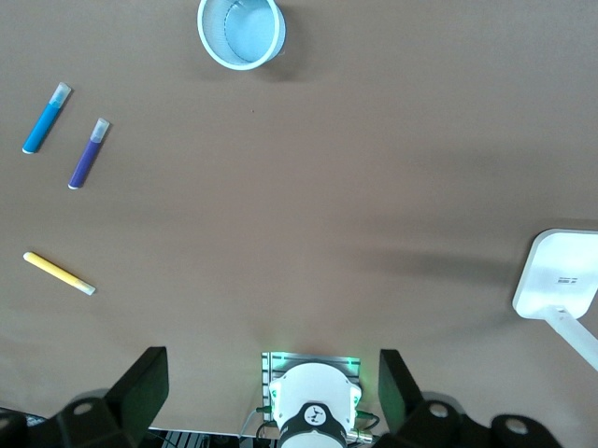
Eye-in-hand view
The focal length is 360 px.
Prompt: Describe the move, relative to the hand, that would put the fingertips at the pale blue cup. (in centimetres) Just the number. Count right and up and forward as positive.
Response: -6.5, 27.6, 34.6

